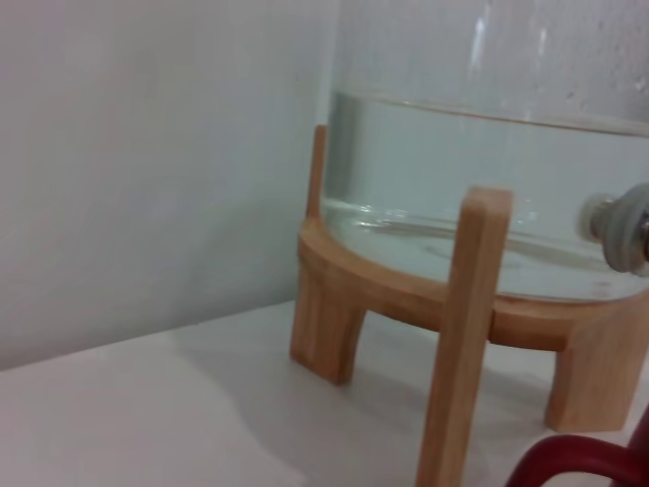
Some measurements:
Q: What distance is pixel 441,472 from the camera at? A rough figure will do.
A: 0.20m
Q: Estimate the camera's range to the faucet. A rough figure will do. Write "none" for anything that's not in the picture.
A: 0.22m
